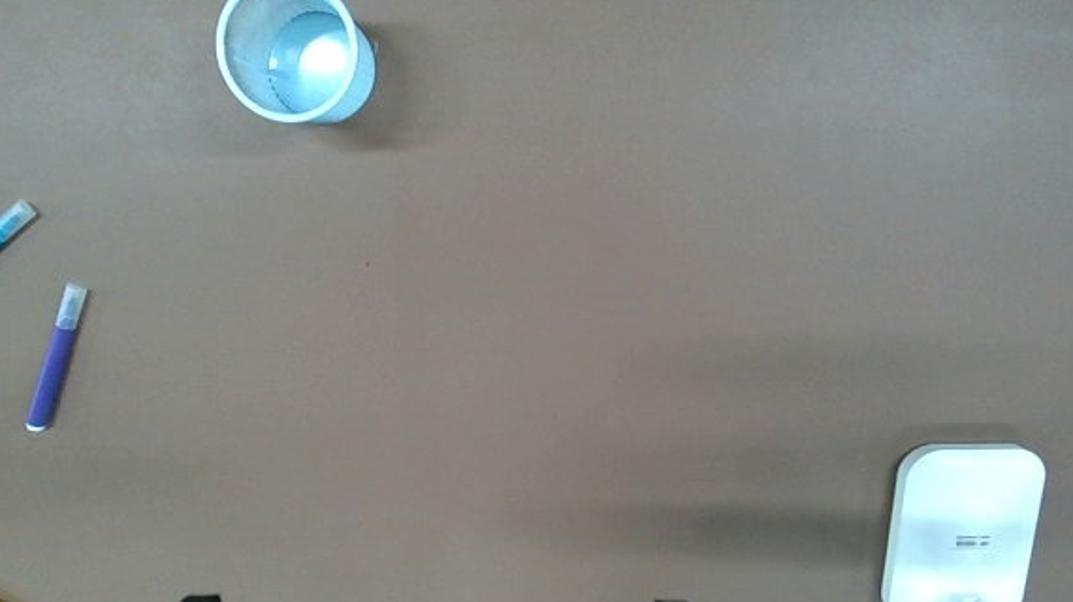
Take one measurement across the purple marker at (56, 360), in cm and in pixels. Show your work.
True span ≈ 12.9 cm
Endpoints: (36, 430), (78, 287)
Apparent span = sqrt((78 - 36)^2 + (430 - 287)^2) = 149 px
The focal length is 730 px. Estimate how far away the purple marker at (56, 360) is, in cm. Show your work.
Depth = focal length * true span / apparent span = 730 * 12.9 / 149 = 63.2 cm
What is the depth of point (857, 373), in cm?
60.8
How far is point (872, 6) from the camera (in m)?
0.54
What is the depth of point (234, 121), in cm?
56.2
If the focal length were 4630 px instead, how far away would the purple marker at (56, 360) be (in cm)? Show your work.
Depth = focal length * true span / apparent span = 4630 * 12.9 / 149 = 400.9 cm
